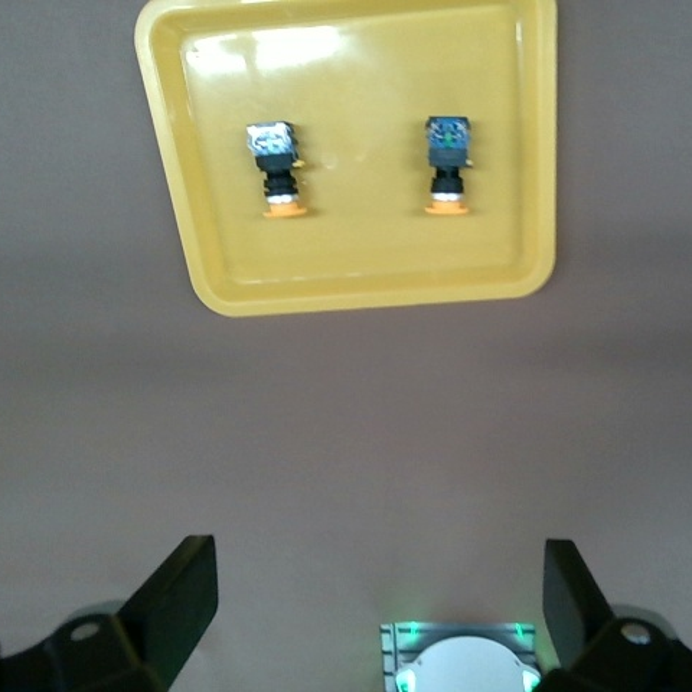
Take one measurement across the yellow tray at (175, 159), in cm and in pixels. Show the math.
Actual size ≈ 33.5 cm
Edges: (162, 158), (557, 158)
Size in pixels = 557 - 162 = 395 px
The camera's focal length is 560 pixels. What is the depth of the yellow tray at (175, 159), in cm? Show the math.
Distance from the camera = focal length * actual size / size in pixels = 560 * 33.5 / 395 = 47.5 cm
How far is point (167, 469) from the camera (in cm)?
62.6
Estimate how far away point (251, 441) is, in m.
0.609
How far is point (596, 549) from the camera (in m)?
0.651
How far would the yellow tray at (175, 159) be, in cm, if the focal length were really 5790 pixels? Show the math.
Distance from the camera = focal length * actual size / size in pixels = 5790 * 33.5 / 395 = 491.1 cm
